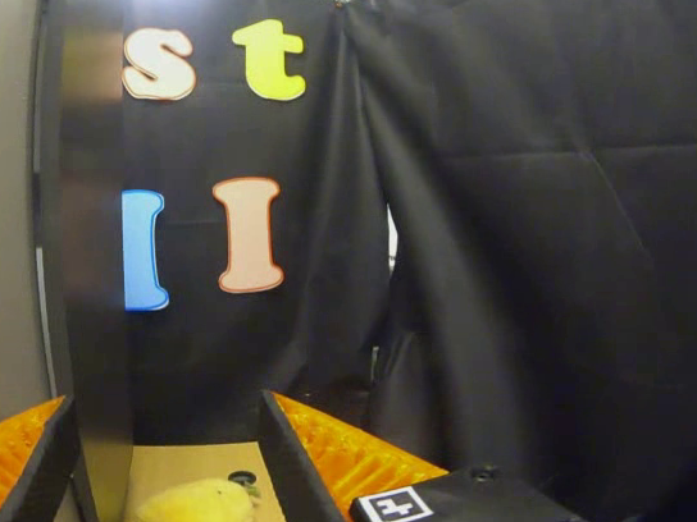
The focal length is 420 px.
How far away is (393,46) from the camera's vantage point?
93.2 centimetres

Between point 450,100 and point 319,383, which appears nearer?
point 450,100

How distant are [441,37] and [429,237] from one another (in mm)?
499

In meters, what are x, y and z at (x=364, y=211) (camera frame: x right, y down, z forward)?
(0.044, -0.137, 1.028)

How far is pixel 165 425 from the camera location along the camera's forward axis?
0.85 meters

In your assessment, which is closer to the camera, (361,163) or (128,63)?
(128,63)

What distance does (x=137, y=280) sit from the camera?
73.8cm

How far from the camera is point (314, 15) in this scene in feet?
3.47

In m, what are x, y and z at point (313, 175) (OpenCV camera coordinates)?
(-0.084, -0.246, 1.034)

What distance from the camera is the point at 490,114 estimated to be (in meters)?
0.71

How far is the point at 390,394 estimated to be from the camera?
3.097ft

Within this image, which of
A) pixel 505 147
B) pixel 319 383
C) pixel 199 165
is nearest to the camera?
pixel 505 147

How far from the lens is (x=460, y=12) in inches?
28.54

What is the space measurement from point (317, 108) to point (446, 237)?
527 millimetres

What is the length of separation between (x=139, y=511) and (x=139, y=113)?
0.91m

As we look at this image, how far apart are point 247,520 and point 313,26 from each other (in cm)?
134.8

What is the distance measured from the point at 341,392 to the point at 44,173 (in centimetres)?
93.6

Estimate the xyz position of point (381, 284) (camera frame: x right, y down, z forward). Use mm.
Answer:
(84, 65, 1012)

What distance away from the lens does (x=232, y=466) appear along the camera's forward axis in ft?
2.33

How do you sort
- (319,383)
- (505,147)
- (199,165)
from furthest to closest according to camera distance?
(319,383), (199,165), (505,147)

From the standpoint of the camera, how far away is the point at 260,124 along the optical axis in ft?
3.11

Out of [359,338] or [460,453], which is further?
[359,338]

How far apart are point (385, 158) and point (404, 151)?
66 mm
